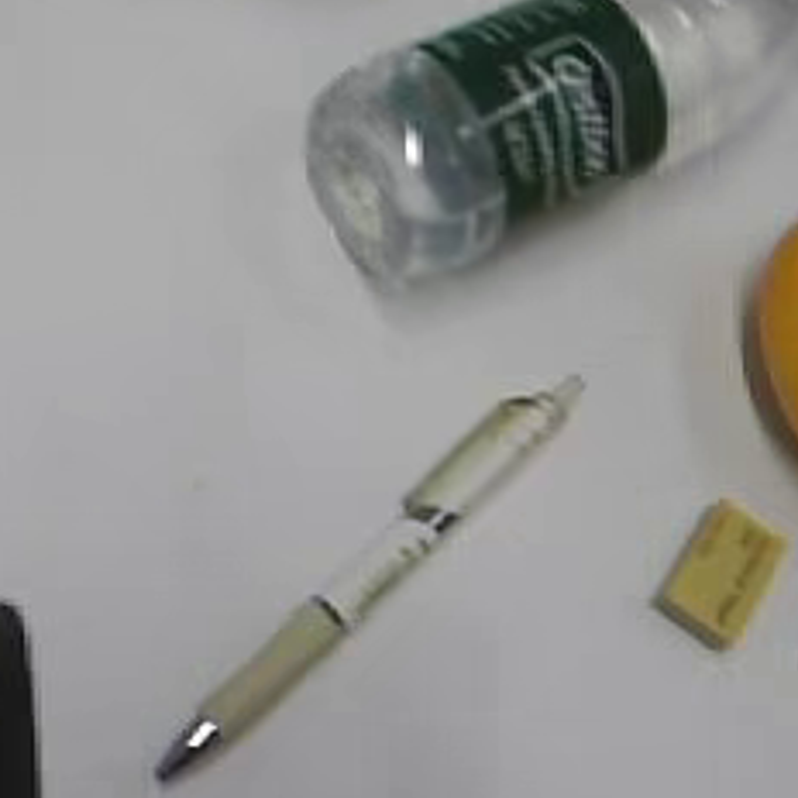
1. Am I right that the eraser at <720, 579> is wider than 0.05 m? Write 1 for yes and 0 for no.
0
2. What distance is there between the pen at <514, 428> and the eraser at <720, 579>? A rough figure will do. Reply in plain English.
Straight line: 0.06 m.
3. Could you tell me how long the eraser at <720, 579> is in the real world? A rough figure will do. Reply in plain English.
I'd say 0.03 m.
